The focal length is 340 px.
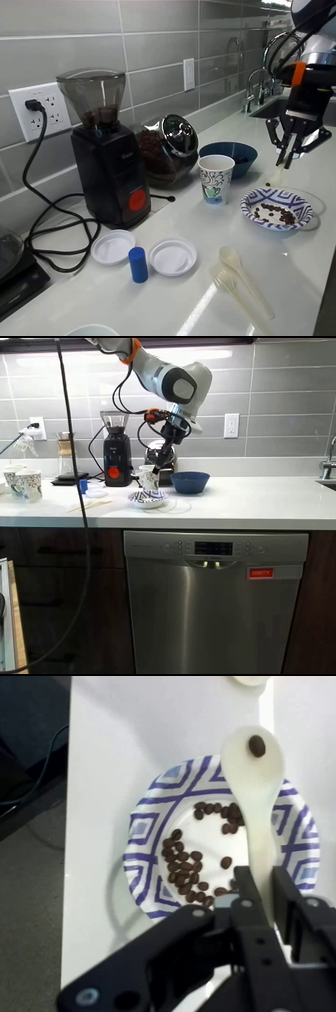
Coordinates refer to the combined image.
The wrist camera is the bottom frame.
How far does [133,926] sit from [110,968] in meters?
0.193

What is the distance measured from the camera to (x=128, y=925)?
286 millimetres

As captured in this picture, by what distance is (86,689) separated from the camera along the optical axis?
310 mm

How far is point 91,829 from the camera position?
0.295m

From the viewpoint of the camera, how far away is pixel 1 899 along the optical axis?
1175mm

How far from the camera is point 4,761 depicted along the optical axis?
0.870 m

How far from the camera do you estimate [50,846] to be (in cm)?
118.5

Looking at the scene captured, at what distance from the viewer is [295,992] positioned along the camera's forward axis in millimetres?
74

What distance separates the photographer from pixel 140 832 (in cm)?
25.6

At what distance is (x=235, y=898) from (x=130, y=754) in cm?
19.8

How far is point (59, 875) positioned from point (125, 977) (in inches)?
44.74

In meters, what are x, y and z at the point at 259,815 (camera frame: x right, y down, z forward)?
(0.047, -0.014, 0.170)

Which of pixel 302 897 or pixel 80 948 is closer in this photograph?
pixel 302 897

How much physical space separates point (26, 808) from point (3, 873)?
9.71 inches

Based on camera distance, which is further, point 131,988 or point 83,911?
point 83,911

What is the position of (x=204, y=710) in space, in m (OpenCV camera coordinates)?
(0.033, -0.119, 0.305)

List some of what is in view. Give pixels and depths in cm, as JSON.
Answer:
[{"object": "white plastic spoon", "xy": [253, 781], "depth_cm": 17.5}]
